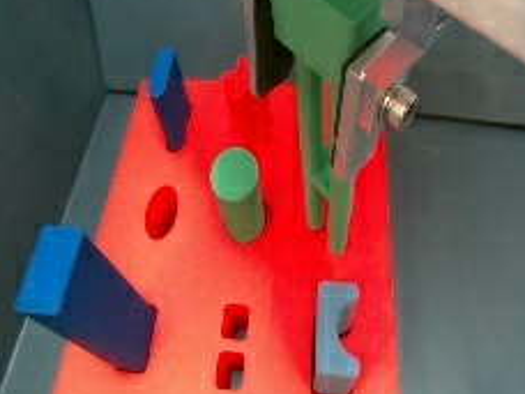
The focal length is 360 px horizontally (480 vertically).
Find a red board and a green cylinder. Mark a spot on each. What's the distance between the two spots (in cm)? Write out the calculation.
Red board: pixel (192, 270), depth ≈ 27.1 cm
Green cylinder: pixel (236, 185), depth ≈ 24.0 cm
Offset in the image plane ≈ 6.1 cm
Depth offset = 27.1 − 24.0 = 3.1 cm
Straight-line distance = √(offset in the image plane² + depth offset²) = √(6.1² + 3.1²) = 6.8 cm
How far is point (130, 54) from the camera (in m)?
0.396
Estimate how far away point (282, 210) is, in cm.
28.8
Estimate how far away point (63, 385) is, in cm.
24.2
